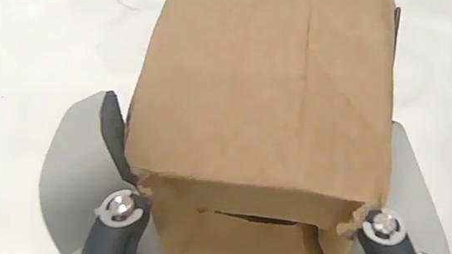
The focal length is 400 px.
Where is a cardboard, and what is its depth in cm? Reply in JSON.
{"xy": [263, 107], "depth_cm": 10.8}
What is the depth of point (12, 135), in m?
0.191
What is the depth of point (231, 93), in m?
0.111
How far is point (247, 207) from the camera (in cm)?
10.2
